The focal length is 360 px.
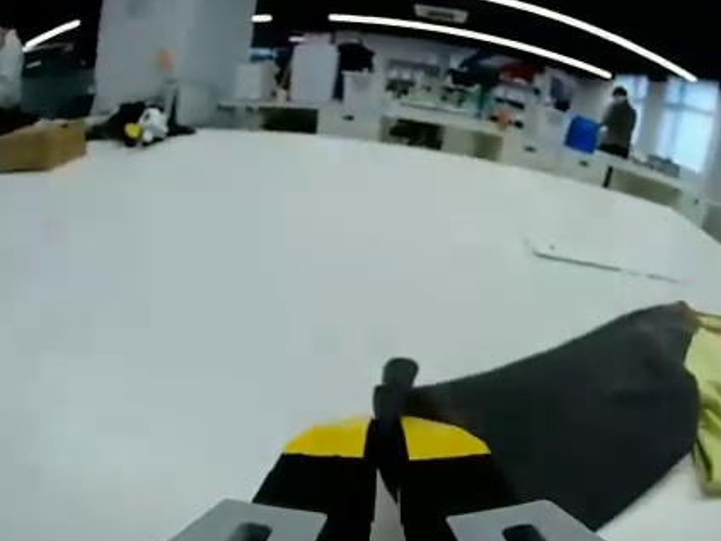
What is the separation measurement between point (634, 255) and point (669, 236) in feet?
0.917

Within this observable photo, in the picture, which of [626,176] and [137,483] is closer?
[137,483]

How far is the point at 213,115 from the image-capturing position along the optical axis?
2.377m

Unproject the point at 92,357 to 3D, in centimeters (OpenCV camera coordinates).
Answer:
(-17.6, 5.7, 18.3)

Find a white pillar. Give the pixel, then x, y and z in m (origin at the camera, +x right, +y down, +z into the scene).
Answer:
[173, 16], at (-1.372, -1.783, 1.836)

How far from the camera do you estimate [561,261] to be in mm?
383

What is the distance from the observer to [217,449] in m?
0.150

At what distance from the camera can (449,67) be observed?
4.852 meters

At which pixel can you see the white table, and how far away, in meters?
[130, 308], 0.233 meters

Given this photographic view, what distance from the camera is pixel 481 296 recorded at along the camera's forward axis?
0.985ft

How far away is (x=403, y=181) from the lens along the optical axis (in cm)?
59.8

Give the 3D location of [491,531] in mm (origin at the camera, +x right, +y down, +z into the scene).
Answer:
(24, 50, 52)

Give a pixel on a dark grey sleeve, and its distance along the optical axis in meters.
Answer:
[573, 410], 0.177 meters

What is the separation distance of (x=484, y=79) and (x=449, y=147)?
1.589 meters

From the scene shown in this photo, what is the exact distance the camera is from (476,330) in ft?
0.842

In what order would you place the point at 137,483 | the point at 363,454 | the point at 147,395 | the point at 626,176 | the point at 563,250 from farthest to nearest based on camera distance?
1. the point at 626,176
2. the point at 563,250
3. the point at 147,395
4. the point at 137,483
5. the point at 363,454

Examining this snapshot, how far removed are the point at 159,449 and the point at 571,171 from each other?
2531 mm

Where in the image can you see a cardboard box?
(40, 145)

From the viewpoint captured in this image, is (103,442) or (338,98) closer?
(103,442)

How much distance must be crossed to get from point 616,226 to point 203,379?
2.230 ft

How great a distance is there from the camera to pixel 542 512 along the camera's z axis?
2.15 inches
